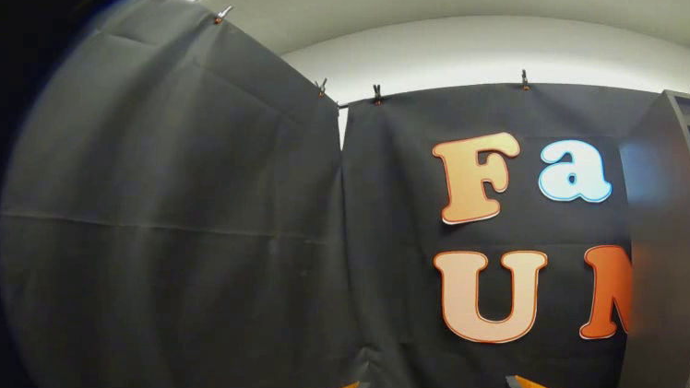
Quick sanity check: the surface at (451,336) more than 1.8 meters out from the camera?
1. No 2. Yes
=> 1. No
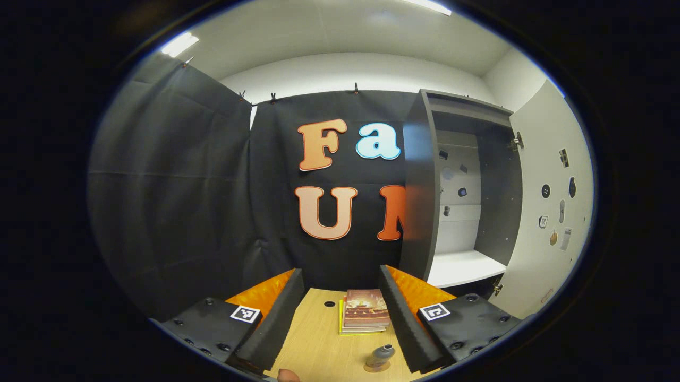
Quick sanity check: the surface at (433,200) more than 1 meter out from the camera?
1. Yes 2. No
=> 2. No
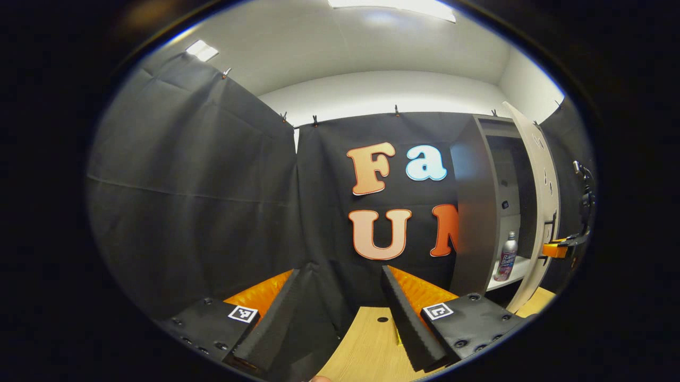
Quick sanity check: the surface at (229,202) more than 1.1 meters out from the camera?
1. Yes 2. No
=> 2. No
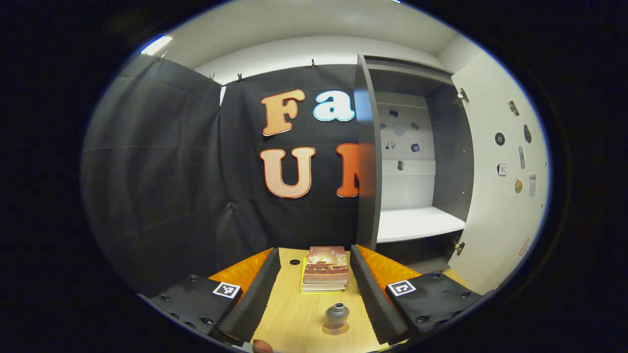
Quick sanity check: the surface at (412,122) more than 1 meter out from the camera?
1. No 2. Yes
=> 1. No
